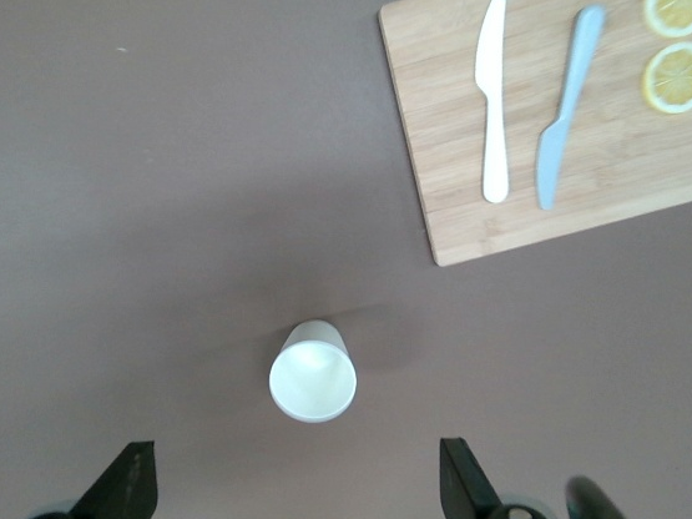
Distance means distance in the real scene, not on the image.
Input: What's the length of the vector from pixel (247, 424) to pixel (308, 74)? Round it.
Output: 36 cm
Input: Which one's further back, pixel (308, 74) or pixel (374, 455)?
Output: pixel (374, 455)
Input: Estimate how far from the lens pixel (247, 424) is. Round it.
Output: 52 cm
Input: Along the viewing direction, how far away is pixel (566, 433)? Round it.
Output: 53 cm
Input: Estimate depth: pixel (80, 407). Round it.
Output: 51 cm
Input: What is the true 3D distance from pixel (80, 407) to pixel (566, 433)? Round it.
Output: 53 cm
